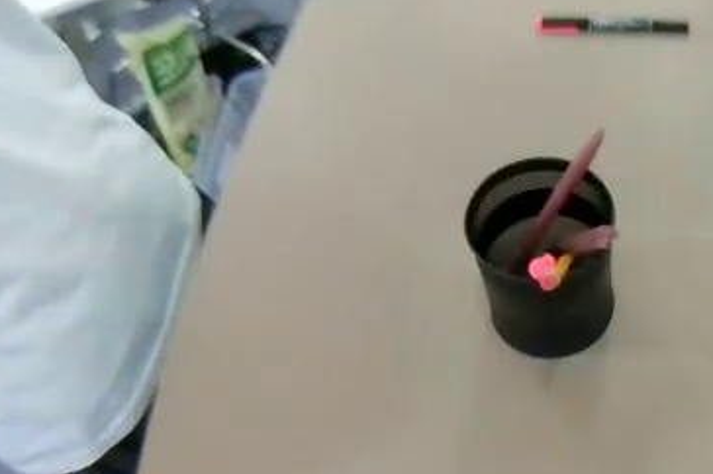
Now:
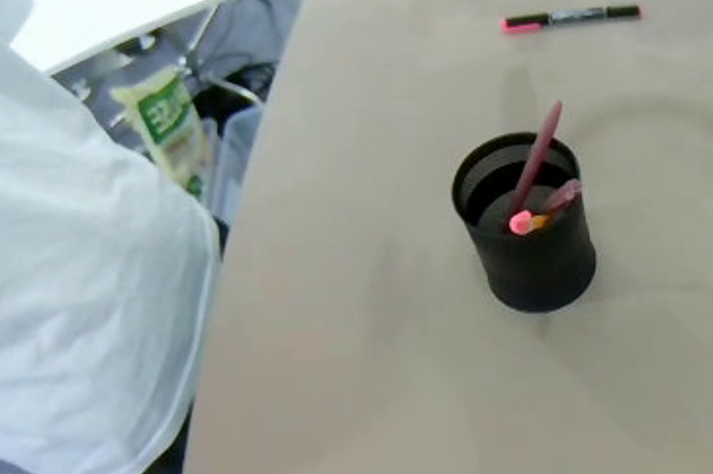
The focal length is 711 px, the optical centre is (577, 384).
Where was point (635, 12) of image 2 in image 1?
[683, 30]
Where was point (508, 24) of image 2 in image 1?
[544, 24]
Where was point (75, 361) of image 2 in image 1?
[32, 342]
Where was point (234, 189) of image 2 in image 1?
[230, 153]
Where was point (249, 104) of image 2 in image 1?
[258, 66]
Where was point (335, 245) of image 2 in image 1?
[326, 249]
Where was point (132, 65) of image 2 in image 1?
[145, 10]
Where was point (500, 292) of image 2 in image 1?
[504, 331]
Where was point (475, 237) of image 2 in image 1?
[483, 271]
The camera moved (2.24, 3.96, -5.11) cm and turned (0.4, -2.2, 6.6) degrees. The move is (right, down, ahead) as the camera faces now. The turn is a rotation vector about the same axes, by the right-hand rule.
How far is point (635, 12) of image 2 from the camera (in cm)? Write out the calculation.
Same point in image 1: (683, 30)
Lens distortion: too large to triangulate
Depth ≈ 61.4 cm
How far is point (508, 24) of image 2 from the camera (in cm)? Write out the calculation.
Same point in image 1: (544, 24)
Lens distortion: too large to triangulate
Depth ≈ 62.3 cm
